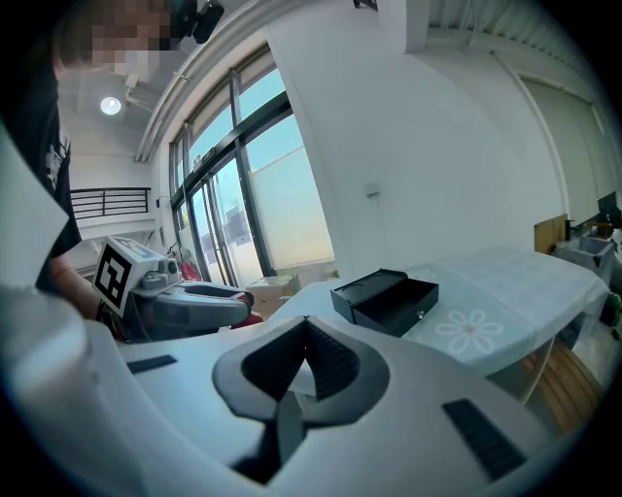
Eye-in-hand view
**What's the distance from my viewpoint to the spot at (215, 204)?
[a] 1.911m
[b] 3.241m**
[a]

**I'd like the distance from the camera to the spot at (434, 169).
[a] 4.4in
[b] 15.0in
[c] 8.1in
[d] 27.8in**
[d]

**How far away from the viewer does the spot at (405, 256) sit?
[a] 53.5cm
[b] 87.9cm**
[b]

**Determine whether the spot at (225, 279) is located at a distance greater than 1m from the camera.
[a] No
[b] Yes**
[b]

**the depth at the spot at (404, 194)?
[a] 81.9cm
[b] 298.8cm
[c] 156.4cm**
[a]

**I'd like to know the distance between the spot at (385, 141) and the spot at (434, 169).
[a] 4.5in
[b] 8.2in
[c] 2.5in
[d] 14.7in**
[d]

